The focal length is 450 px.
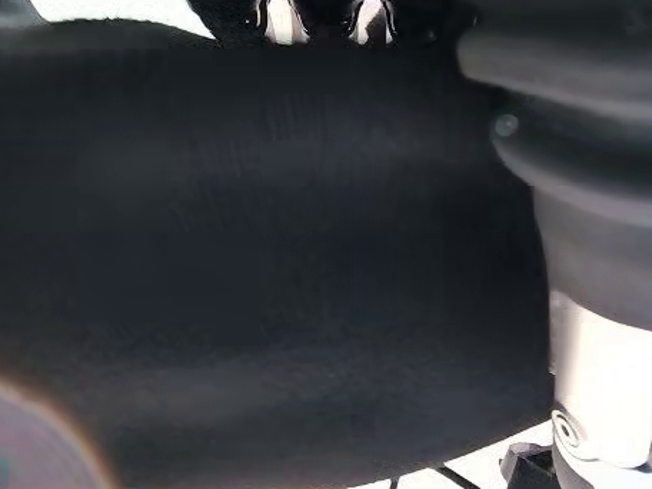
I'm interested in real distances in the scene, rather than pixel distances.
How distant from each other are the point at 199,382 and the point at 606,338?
0.070m

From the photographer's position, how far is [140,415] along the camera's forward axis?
0.288 feet

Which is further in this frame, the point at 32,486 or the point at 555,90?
the point at 32,486

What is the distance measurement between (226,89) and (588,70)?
53 mm

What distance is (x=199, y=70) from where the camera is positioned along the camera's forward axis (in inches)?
3.04

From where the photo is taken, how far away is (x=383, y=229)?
8.0 cm

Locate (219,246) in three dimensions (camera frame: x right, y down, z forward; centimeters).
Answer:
(-1.8, 0.0, 7.8)

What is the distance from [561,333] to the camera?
7.6cm

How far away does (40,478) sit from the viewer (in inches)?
3.56

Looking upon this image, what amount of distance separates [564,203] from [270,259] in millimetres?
49

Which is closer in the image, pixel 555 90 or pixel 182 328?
pixel 555 90

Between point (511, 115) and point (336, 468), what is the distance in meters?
0.076

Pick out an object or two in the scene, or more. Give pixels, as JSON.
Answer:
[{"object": "black cloth", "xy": [210, 268]}]

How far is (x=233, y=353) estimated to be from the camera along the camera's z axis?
0.268 ft

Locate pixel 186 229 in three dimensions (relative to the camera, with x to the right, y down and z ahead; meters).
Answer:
(-0.023, -0.003, 0.075)

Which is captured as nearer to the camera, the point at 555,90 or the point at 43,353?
the point at 555,90

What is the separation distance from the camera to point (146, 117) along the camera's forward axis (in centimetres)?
7.2

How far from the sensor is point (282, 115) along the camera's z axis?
0.073 m
